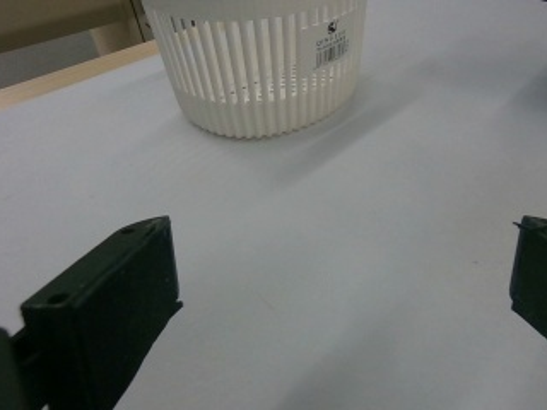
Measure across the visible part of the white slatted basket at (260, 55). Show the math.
Real size ≈ 13.3 cm
Opposite edges: (166, 69), (358, 69)
Size in pixels = 358 − 166 = 192 px
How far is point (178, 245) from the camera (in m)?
0.195
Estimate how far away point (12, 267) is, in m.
0.186
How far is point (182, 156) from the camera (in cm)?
25.1
